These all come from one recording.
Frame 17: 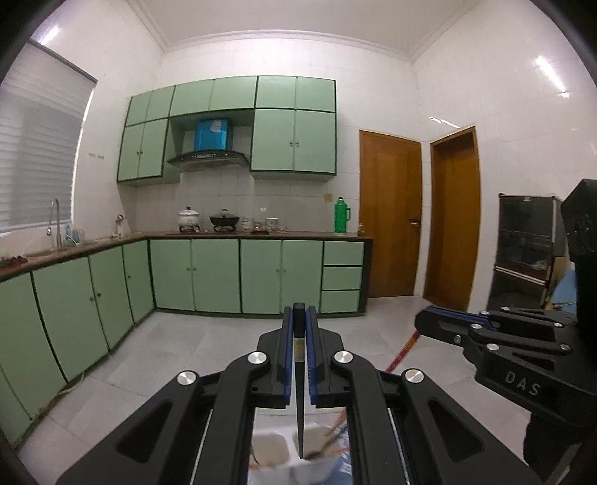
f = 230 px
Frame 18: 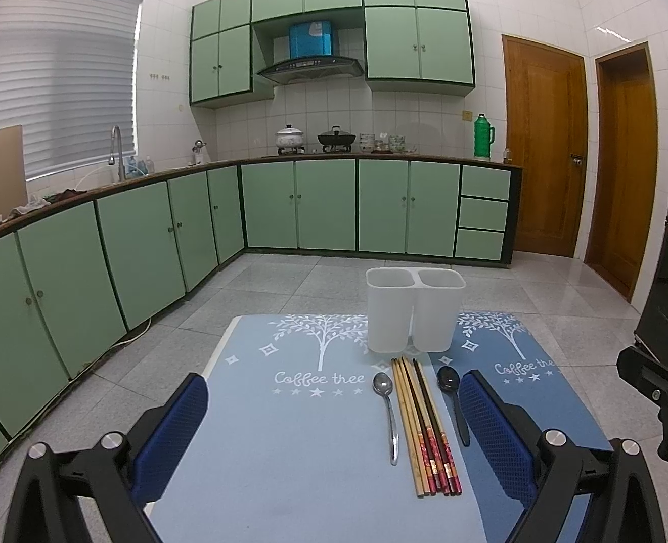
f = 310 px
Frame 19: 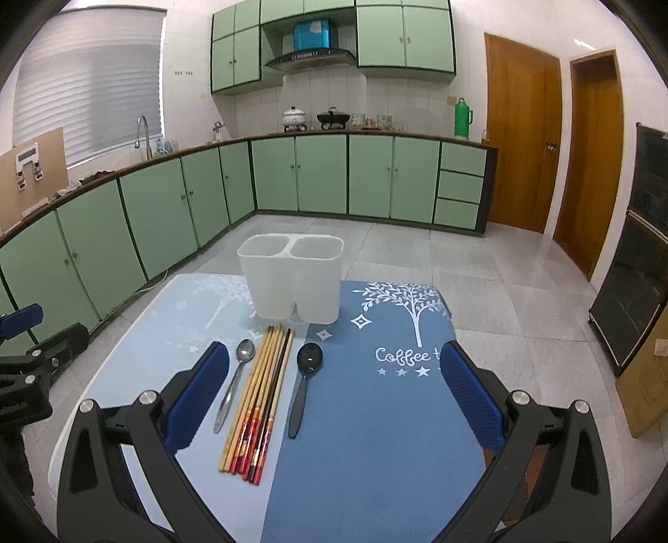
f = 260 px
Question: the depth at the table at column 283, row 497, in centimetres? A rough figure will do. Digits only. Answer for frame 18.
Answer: 26

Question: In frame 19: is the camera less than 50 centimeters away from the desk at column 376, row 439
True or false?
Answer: True

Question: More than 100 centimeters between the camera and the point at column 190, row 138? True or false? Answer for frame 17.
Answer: True

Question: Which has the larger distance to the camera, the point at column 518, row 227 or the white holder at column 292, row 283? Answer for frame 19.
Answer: point at column 518, row 227

